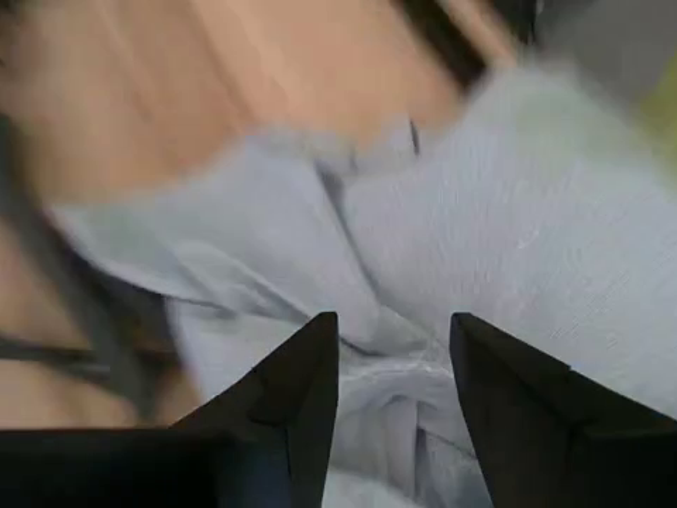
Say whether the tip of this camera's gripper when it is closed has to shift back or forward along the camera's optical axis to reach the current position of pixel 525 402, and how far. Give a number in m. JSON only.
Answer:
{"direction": "back", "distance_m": 0.040}

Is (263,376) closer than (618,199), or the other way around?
(263,376)

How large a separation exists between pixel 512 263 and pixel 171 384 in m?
0.226

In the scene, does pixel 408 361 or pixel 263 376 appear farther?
pixel 408 361

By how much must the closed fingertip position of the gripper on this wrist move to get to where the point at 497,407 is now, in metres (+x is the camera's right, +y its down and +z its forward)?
(0.014, 0.008, -0.030)

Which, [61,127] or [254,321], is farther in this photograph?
[61,127]

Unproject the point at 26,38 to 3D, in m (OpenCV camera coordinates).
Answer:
(-0.259, -0.178, 0.382)

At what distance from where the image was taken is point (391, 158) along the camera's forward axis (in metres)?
0.280

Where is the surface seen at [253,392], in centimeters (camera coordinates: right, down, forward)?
(-1.2, 2.0, 6.6)

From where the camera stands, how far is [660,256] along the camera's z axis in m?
0.227

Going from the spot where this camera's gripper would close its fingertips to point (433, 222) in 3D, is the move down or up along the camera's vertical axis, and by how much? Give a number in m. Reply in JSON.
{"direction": "up", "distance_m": 0.036}

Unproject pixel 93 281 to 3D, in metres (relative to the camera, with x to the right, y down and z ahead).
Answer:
(-0.171, 0.019, 0.323)

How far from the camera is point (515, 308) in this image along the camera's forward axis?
24.4 cm

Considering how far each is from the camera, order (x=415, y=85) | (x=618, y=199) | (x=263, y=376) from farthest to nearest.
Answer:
(x=415, y=85) → (x=618, y=199) → (x=263, y=376)

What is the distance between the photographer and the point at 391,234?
0.253 metres

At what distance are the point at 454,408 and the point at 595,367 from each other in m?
0.079

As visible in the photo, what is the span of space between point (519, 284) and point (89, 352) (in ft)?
0.932

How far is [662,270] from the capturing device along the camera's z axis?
0.228m

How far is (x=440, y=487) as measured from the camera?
0.257m

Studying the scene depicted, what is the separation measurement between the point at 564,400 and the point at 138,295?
0.972 feet

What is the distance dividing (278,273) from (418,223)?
3.51 inches

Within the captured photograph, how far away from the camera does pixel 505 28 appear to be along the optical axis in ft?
0.985

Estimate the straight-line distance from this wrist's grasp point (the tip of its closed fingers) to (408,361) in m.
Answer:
0.154

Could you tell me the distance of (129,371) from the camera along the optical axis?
30.8cm

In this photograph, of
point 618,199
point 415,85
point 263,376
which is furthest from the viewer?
point 415,85

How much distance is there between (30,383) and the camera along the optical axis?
1.059 ft

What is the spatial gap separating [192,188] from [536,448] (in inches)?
11.62
